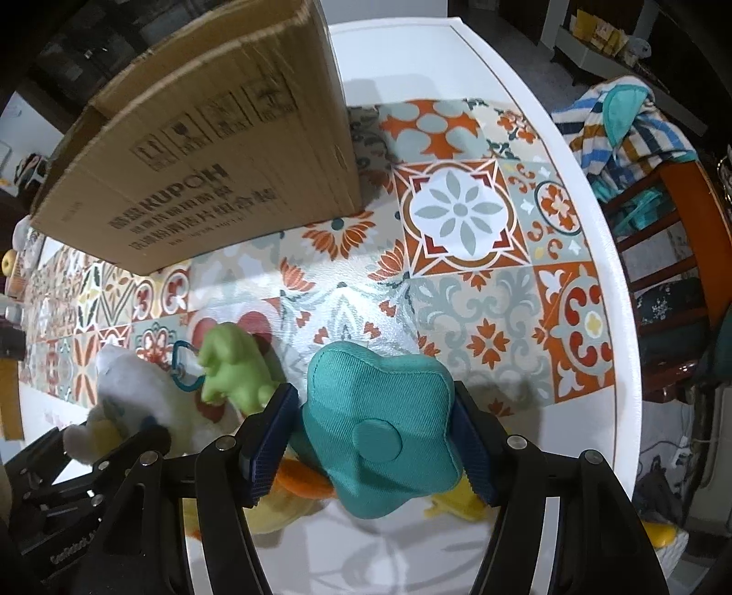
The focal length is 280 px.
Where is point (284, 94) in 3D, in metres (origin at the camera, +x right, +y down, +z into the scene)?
(-0.033, -0.087, 0.083)

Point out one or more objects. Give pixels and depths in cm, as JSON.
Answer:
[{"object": "teal plush toy", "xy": [384, 421], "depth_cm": 10.0}]

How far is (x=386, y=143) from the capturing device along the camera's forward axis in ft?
0.681

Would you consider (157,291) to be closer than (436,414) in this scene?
No

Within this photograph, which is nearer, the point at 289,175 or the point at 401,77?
the point at 289,175

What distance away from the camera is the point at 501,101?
0.201m

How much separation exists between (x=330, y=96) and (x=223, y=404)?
19.4 centimetres

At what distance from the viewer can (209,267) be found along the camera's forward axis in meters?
0.198

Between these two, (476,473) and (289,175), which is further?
(289,175)

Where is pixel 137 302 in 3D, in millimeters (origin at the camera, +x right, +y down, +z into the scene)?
(-225, -11, 206)

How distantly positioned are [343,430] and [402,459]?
0.085 feet

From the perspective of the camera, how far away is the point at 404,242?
0.612 feet

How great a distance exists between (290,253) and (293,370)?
82 millimetres

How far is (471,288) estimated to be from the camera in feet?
0.570

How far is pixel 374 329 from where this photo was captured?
17.7 cm

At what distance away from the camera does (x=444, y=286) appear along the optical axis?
177mm

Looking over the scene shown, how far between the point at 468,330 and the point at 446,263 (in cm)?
4.6

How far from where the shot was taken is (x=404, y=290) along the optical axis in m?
0.180
